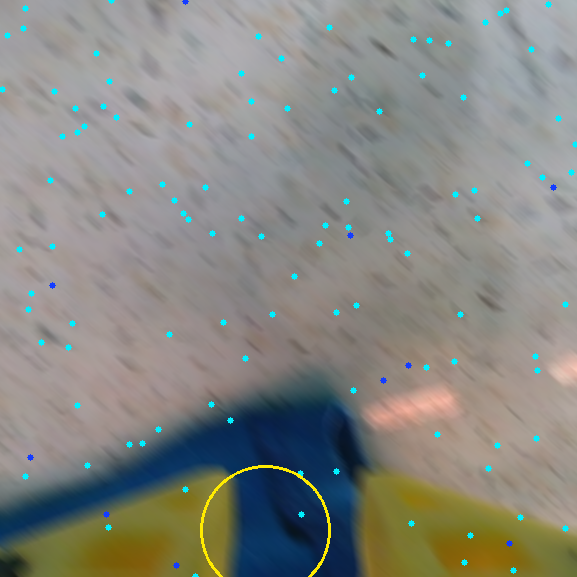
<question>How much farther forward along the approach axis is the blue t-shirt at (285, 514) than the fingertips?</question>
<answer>~2.0 centimeters.</answer>
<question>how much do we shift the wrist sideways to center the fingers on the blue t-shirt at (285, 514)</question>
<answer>Left 0.2 centimeters.</answer>
